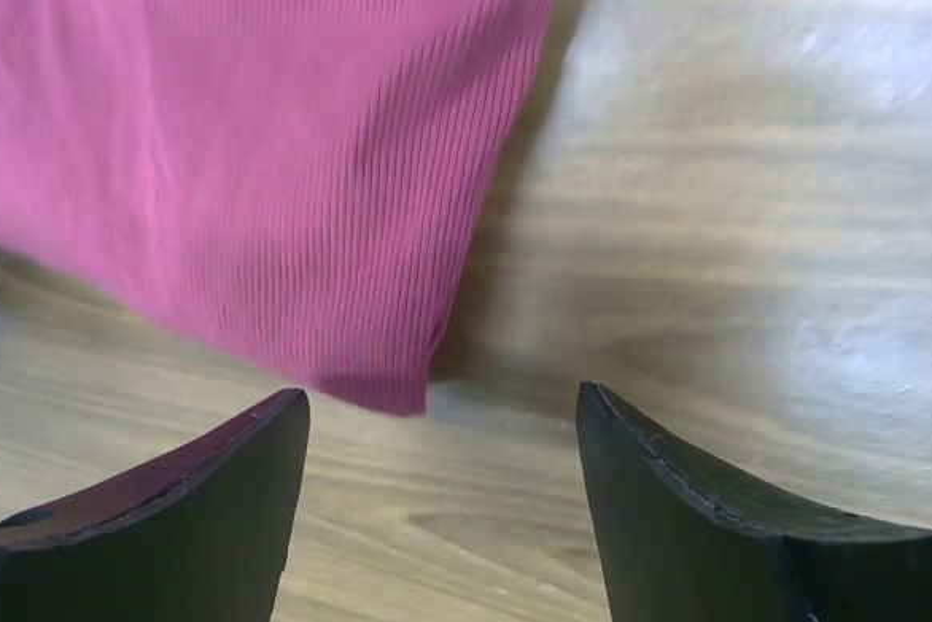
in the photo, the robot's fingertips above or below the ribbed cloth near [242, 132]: below
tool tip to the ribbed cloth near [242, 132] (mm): 80
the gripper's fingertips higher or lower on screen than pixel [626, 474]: higher
